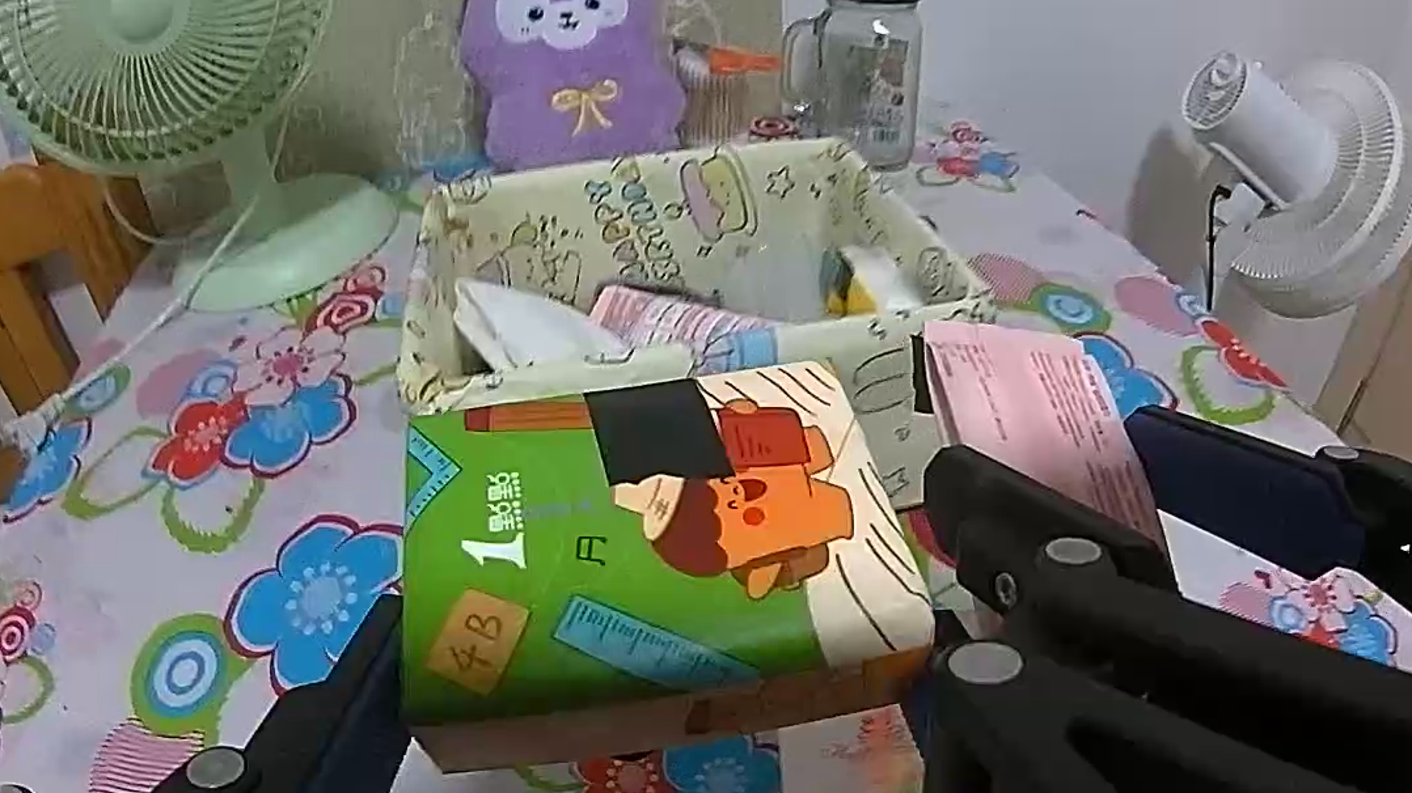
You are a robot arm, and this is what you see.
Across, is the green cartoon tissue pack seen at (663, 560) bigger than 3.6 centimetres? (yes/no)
Yes
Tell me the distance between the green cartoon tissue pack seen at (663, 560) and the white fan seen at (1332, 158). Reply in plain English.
The distance is about 85.2 centimetres.
